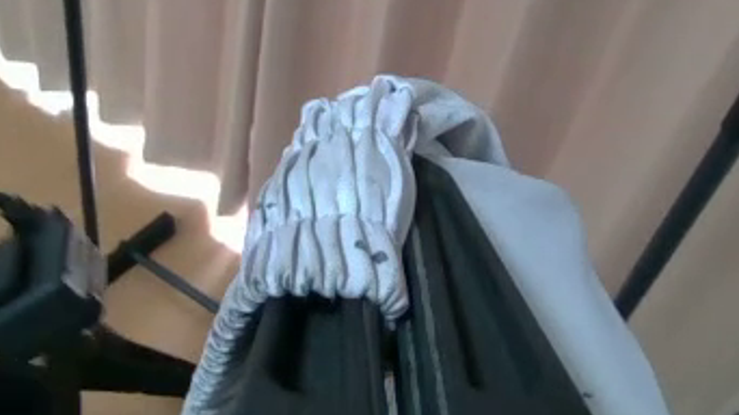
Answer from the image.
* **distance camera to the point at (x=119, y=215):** 1236 millimeters
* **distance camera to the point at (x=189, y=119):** 1163 millimeters
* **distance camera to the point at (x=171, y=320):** 1094 millimeters
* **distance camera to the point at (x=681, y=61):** 811 millimeters
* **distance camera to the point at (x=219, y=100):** 1137 millimeters
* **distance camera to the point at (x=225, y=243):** 1239 millimeters
